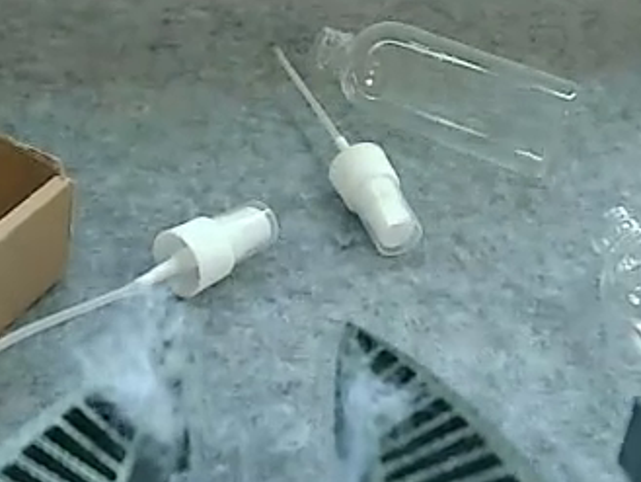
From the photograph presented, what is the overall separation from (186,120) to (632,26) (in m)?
0.278

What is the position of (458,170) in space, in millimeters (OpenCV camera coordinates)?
(56, -29, 370)

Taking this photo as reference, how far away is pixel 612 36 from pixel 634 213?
0.160 meters

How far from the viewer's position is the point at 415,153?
37.4 cm

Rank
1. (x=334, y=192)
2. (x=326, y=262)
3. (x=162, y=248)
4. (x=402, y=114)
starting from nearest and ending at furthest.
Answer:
(x=162, y=248)
(x=326, y=262)
(x=334, y=192)
(x=402, y=114)

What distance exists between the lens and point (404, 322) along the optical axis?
0.297m

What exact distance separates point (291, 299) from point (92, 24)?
19.2 centimetres

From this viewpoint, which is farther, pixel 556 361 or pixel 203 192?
pixel 203 192

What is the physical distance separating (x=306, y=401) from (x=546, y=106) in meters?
0.223

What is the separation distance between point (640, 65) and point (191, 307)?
0.985 feet

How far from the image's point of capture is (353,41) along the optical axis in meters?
0.437

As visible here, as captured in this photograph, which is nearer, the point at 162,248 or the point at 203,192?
the point at 162,248

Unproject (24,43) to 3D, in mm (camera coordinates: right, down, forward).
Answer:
(-133, -89, 382)

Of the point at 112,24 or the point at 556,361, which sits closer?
the point at 556,361

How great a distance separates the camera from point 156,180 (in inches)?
12.92

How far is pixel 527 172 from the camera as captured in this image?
0.379 meters

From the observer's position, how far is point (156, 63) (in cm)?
38.9

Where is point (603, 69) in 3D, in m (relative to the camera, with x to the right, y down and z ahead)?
(0.141, -0.086, 0.462)

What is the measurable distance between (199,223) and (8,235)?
0.224 ft

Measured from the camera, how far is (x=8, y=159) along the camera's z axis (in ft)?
0.865

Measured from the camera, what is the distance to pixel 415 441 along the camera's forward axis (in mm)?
105

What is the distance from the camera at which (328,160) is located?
1.173 ft

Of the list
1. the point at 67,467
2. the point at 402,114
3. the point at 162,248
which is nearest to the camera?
the point at 67,467
